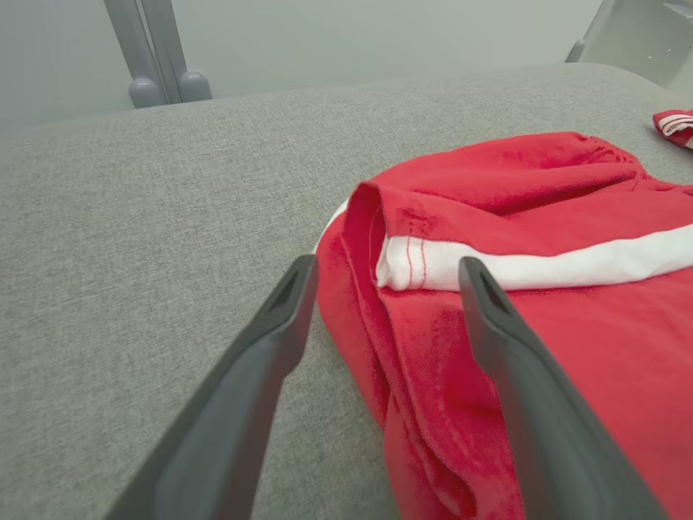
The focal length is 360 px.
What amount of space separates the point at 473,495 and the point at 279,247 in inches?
4.95

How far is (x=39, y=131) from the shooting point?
0.227m

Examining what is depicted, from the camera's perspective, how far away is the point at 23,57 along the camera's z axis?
42.4 cm

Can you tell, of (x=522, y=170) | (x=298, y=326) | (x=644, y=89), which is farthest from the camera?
(x=644, y=89)

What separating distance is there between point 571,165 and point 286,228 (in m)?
0.164

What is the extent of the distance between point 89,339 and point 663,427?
201mm

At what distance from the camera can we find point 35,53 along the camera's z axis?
425 millimetres

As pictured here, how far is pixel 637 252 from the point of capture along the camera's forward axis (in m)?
0.145

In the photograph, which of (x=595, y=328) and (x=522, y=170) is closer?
(x=595, y=328)

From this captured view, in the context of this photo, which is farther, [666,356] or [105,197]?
[105,197]

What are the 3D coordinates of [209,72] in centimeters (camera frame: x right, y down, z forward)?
(-20.5, -28.3, 53.3)

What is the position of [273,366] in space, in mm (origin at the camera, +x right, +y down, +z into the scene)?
(-15, 22, 74)

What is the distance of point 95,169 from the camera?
20.3 centimetres

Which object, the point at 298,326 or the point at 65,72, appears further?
the point at 65,72

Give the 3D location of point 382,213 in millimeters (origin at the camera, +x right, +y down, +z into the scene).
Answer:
(13, -17, 124)

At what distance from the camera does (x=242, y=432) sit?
0.063 meters

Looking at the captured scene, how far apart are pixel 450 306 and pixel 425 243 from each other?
2.2 cm

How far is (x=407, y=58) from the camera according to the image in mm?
657

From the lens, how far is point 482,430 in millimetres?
97

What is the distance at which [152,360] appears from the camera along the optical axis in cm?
13.8

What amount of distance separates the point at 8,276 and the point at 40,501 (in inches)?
3.72

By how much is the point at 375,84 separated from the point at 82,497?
318 mm

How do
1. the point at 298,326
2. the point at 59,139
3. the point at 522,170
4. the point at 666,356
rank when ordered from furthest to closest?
the point at 59,139 → the point at 522,170 → the point at 666,356 → the point at 298,326
